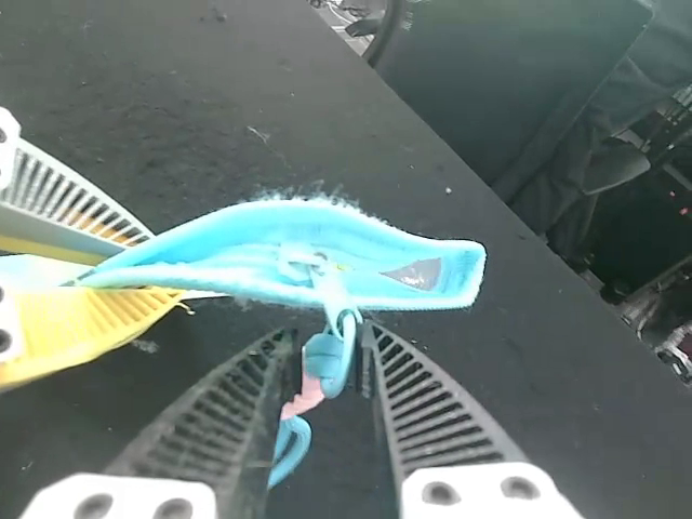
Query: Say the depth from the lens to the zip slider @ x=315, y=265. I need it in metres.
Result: 0.145 meters.
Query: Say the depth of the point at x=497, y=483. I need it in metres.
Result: 0.079 meters.
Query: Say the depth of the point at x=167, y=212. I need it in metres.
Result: 0.327 meters.
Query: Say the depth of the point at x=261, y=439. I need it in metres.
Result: 0.099 meters.
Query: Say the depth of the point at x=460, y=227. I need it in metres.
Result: 0.426 meters.
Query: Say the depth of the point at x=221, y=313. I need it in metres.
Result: 0.305 meters.
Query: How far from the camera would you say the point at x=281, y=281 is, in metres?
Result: 0.141 meters.
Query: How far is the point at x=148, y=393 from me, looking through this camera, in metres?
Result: 0.267 meters.
